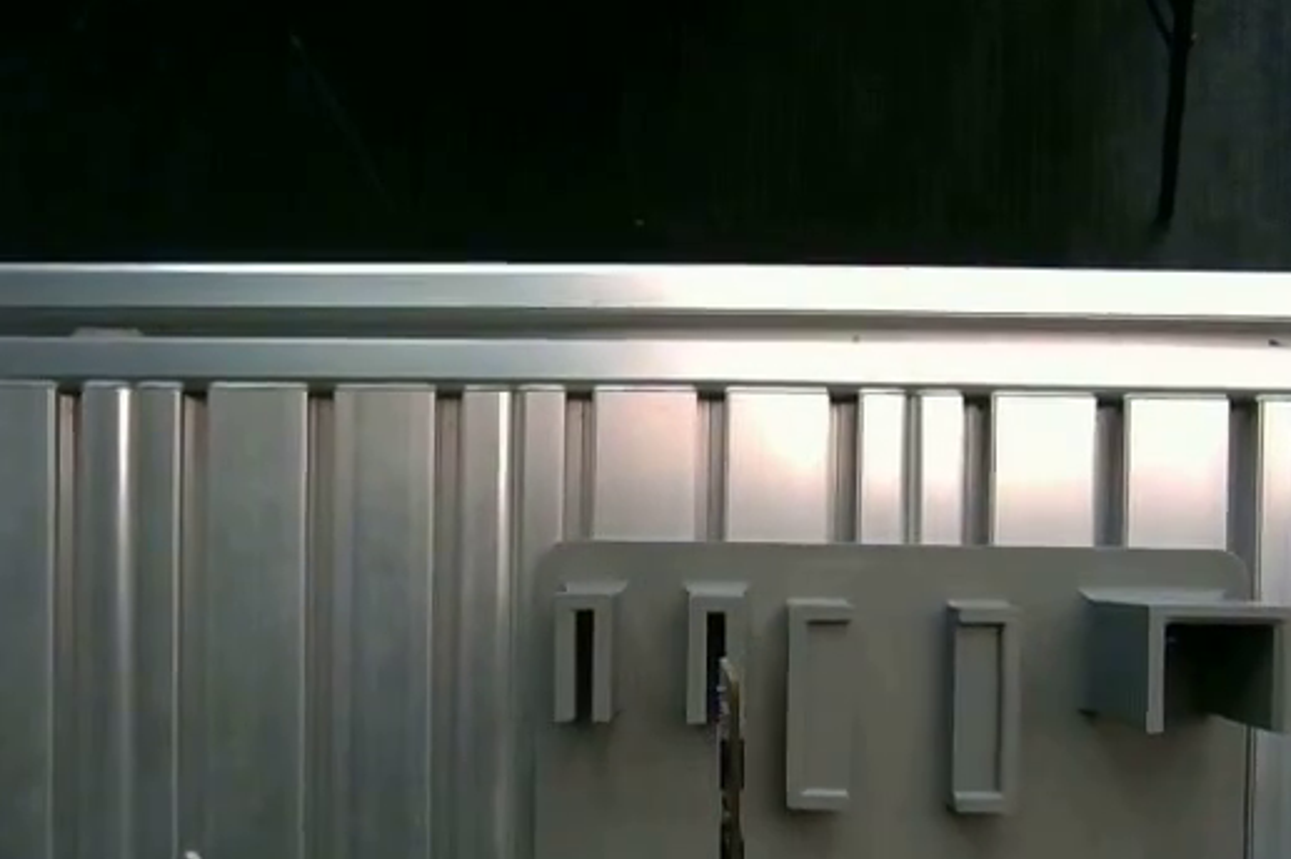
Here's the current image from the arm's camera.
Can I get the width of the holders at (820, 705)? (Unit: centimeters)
1.9
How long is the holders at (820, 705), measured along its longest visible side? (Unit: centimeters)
5.9
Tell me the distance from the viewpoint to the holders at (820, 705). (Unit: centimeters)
28.1
